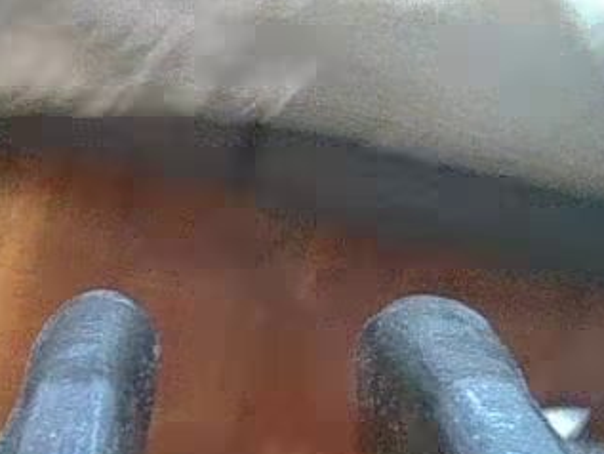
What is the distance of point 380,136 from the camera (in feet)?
1.27

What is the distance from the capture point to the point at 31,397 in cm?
6.8

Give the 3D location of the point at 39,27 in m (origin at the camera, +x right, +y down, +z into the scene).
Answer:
(-0.104, -0.079, 0.299)

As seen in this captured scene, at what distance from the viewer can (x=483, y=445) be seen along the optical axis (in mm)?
68

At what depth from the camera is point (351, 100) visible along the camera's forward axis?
351 millimetres

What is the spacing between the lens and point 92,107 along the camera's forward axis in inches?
14.20

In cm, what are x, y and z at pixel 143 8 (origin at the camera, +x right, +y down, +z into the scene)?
(-6.0, -8.2, 28.9)

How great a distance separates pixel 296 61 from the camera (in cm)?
32.5

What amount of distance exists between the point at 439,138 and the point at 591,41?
0.09 meters

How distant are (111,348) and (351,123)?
0.30 meters

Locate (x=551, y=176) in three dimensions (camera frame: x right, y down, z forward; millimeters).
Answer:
(122, -24, 400)

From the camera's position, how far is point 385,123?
36.7 cm

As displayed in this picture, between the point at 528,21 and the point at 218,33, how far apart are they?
0.372 feet

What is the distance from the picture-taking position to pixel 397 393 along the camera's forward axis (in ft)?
0.28

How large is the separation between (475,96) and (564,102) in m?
0.04

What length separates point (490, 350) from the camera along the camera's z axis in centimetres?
8.5
